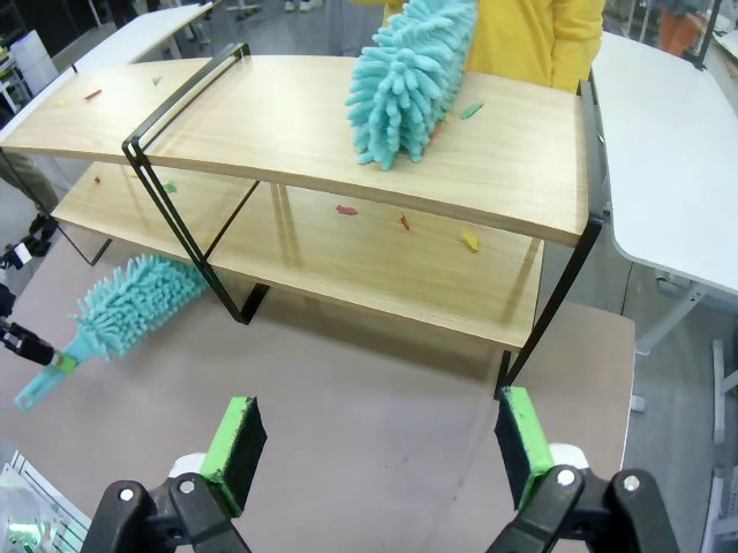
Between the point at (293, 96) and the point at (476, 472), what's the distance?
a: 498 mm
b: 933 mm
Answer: a
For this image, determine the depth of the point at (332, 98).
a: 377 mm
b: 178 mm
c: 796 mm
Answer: a
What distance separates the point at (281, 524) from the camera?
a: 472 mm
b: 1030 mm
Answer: a
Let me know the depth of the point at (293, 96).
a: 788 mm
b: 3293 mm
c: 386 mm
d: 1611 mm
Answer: c
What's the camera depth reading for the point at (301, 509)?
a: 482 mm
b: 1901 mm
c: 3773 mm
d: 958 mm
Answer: a
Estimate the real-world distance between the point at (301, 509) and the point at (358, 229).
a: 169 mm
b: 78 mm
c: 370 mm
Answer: c
